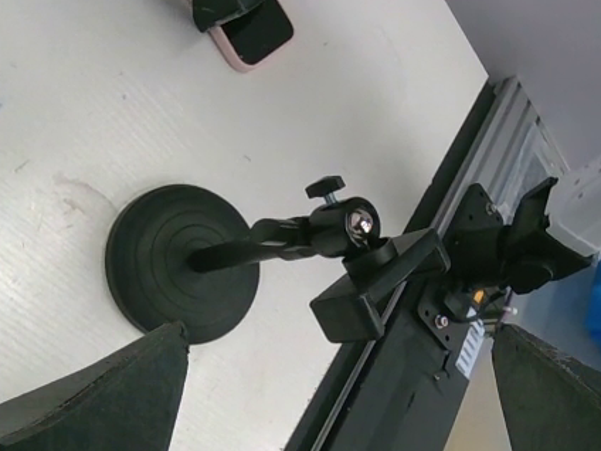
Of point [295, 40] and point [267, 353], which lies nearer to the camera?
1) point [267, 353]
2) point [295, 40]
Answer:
1)
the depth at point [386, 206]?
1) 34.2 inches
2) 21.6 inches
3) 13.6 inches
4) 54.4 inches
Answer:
2)
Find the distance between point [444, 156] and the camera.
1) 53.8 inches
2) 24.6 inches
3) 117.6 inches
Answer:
2)
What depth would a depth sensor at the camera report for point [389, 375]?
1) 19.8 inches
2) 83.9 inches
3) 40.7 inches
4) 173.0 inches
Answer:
1)
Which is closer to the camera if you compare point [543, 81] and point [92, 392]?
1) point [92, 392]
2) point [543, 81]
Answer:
1)
